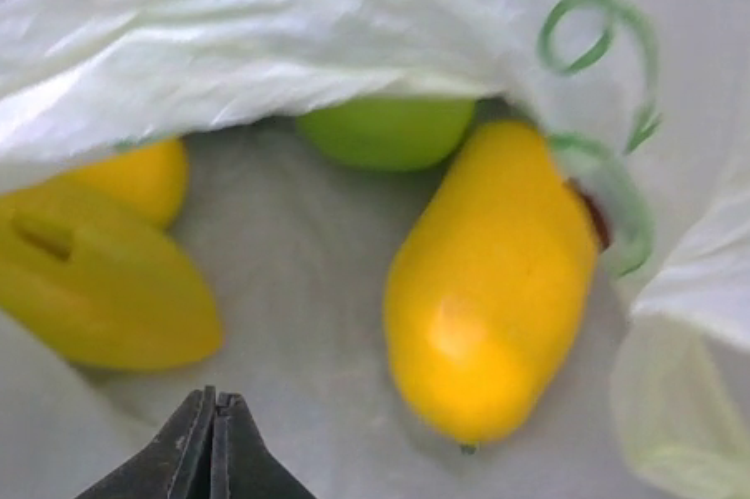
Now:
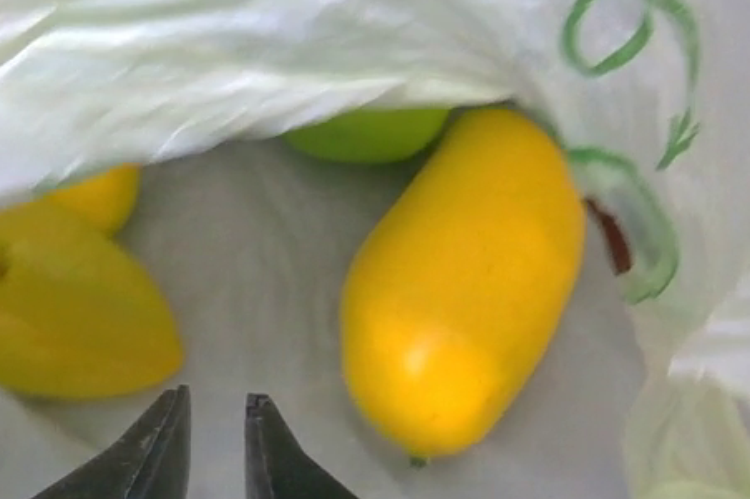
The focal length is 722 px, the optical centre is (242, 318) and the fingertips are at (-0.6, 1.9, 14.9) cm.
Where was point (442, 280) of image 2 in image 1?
[467, 278]
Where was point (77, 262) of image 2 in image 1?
[131, 250]
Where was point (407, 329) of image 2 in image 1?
[445, 323]
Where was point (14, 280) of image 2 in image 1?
[76, 262]
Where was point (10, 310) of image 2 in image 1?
[72, 288]
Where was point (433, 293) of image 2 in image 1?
[460, 289]
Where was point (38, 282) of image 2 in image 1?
[97, 264]
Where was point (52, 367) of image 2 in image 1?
[106, 339]
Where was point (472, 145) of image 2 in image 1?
[486, 154]
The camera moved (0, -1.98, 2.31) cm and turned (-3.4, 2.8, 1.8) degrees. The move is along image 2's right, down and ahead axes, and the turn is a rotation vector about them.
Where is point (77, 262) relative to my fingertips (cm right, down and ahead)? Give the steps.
In image 1: (131, 250)
Lens distortion: small
Without the rotation = (131, 250) rotated by (3.4, -2.8, -1.8) degrees = (91, 210)
Shift in y = 210 - 262 = -52 px
Pixels from centre = 210 - 318 = -108 px
Depth = (focal length × move down - pixels from centre × move ahead) / shift = (722 × (-1.98) - (-108) × 2.31) / (-52) = (-1429.56 - (-249.48)) / (-52) = -1180.08 / (-52) = 22.7 cm
Right of the camera = (x - centre x) × depth / focal length = (77 - 242) × 22.7 / 722 = -5.2 cm
Down from the camera = (y - centre y) × depth / focal length = (262 - 318) × 22.7 / 722 = -1.8 cm
Offset = (right, down, depth) - fingertips = (-5.2, -1.8, 22.7) - (-0.6, 1.9, 14.9) = (-4.6, -3.7, 7.8) cm
Between the fingers? no
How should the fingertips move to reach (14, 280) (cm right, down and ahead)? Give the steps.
In image 1: (76, 262)
Lens distortion: small
Without the rotation = (76, 262) rotated by (3.4, -2.8, -1.8) degrees = (35, 224)
Shift in y = 224 - 280 = -56 px
Pixels from centre = 224 - 318 = -94 px
Depth = (focal length × move down - pixels from centre × move ahead) / shift = (722 × (-1.98) - (-94) × 2.31) / (-56) = (-1429.56 - (-217.14)) / (-56) = -1212.42 / (-56) = 21.7 cm
Right of the camera = (x - centre x) × depth / focal length = (14 - 242) × 21.7 / 722 = -6.9 cm
Down from the camera = (y - centre y) × depth / focal length = (280 - 318) × 21.7 / 722 = -1.1 cm
Offset = (right, down, depth) - fingertips = (-6.9, -1.1, 21.7) - (-0.6, 1.9, 14.9) = (-6.3, -3.0, 6.8) cm
Between the fingers? no
